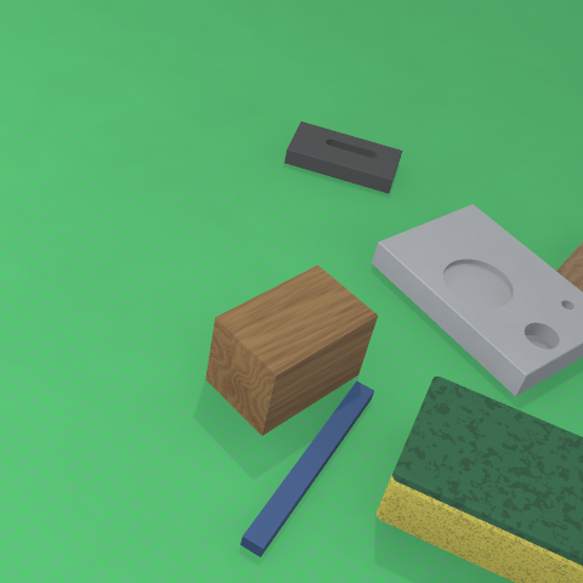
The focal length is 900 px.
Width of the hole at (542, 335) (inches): 0.7 inches
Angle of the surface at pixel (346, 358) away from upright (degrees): 0°
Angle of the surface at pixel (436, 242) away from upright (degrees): 90°
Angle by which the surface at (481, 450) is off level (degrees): 0°
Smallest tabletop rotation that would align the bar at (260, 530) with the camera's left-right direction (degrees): 60°
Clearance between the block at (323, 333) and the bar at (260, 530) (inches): 0.2 inches
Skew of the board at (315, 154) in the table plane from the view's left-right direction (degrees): 15°
